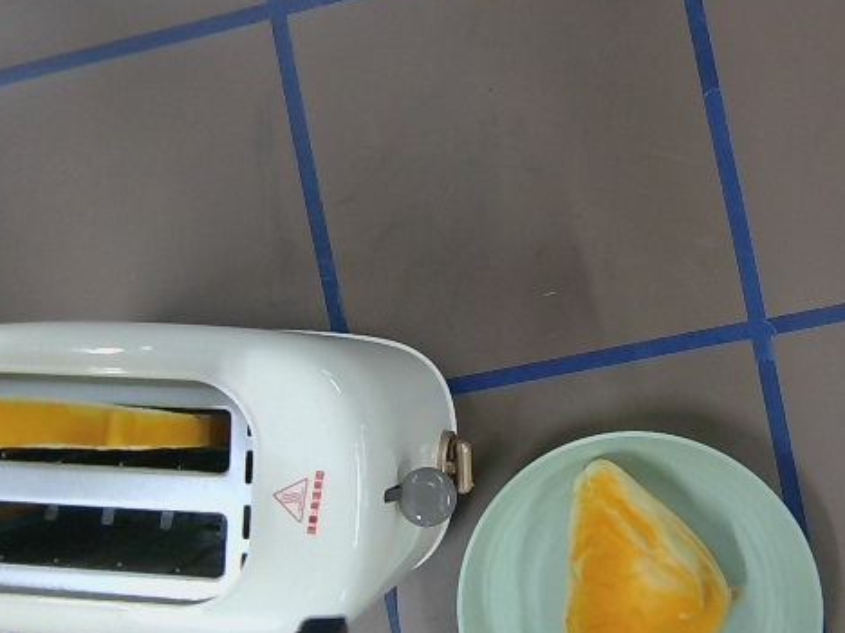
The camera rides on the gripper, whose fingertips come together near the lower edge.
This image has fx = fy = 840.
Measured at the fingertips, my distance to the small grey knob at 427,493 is 20 cm.
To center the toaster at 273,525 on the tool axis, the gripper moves 12 cm left and 4 cm down.
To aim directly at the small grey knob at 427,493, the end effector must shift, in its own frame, down.
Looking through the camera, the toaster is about 33 cm away.
